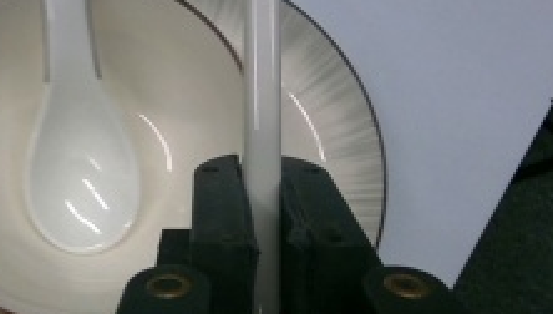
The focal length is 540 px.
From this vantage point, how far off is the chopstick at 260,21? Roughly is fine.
The chopstick at 260,21 sits about 0.09 m away.

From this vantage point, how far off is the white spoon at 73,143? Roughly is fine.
The white spoon at 73,143 sits about 0.20 m away.

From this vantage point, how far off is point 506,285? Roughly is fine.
Point 506,285 sits about 1.00 m away.

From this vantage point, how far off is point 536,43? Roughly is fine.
Point 536,43 sits about 0.31 m away.

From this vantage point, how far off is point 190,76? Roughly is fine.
Point 190,76 sits about 0.20 m away.

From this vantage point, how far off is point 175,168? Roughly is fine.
Point 175,168 sits about 0.22 m away.

